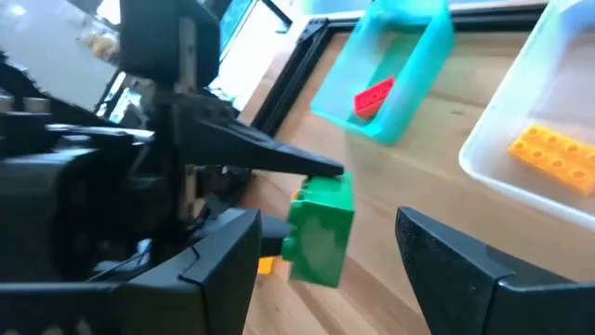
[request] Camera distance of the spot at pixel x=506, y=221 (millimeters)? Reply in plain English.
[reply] From the viewpoint of this photo, the spot at pixel x=506, y=221 is 274 millimeters away.
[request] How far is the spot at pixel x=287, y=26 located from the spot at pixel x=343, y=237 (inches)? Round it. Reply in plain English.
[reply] From the spot at pixel x=287, y=26 to the spot at pixel x=343, y=237 it is 111 inches.
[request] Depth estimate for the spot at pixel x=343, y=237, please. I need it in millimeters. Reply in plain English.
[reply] From the viewpoint of this photo, the spot at pixel x=343, y=237 is 133 millimeters away.
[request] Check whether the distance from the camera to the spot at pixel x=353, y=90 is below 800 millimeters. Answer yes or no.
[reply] Yes.
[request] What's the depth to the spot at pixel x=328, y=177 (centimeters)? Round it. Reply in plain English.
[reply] The z-distance from the camera to the spot at pixel x=328, y=177 is 17 centimeters.
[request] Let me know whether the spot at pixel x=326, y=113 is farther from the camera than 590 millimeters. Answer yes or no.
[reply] No.
